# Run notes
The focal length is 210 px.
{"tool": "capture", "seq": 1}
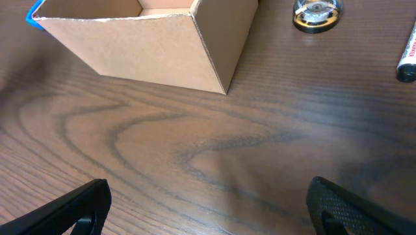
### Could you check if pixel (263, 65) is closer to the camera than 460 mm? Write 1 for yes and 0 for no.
1

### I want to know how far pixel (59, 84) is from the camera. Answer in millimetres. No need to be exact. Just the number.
317

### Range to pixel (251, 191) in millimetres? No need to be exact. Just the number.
172

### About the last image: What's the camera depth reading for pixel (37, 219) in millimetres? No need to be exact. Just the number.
59

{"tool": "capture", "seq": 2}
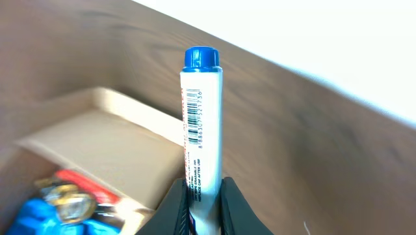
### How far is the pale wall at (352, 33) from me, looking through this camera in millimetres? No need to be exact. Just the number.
328

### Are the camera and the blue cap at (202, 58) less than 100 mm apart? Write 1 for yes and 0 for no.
1

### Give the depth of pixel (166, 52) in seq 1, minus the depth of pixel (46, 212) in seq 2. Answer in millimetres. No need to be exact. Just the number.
-117

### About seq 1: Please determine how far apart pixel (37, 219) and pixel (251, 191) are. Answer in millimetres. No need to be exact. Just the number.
144

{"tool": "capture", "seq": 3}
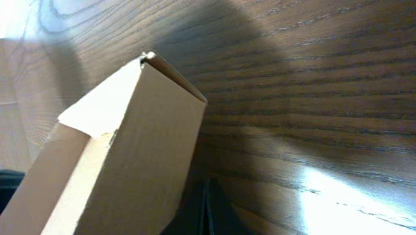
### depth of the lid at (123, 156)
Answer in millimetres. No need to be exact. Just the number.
74

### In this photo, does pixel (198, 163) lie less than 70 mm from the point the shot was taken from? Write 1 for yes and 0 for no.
0

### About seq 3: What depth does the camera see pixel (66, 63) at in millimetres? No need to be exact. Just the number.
299

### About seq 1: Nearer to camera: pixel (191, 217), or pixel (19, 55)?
pixel (191, 217)

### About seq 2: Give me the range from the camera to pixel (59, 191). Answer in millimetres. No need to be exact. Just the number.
301

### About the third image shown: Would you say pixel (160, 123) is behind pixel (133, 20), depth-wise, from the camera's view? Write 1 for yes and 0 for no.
0

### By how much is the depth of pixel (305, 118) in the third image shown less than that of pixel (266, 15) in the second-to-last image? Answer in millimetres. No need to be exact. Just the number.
285

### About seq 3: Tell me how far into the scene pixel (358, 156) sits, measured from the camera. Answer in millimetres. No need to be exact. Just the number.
84

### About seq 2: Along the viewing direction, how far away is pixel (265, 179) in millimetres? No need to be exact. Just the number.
350

